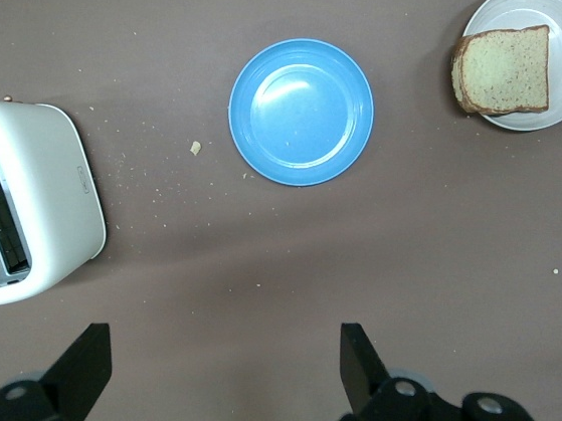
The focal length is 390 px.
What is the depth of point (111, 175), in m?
0.565
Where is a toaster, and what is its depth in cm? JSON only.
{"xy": [14, 155], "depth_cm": 40.3}
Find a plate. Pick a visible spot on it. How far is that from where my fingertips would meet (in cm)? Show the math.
Where the fingertips would meet: pixel (227, 331), depth ≈ 16.4 cm
Plate: pixel (301, 107), depth ≈ 54.4 cm
Forward = object depth - fingertip depth = 54.4 - 16.4 = 38.0 cm
Right of the fingertips ≈ 7.9 cm
Down from the fingertips ≈ -17.0 cm
Straight-line distance = √(forward² + right² + down²) = √(38.0² + 7.9² + (-17.0)²) = 42.4 cm
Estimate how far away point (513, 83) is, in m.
0.518
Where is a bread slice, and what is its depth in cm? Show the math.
Position in the image: (500, 64)
Edges: (500, 29), (500, 114)
Apparent size = 114 - 29 = 85 px
Real size ≈ 11.0 cm
Distance from the camera = focal length × real size / apparent size = 390 × 11.0 / 85 = 50.5 cm
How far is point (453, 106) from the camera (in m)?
0.555
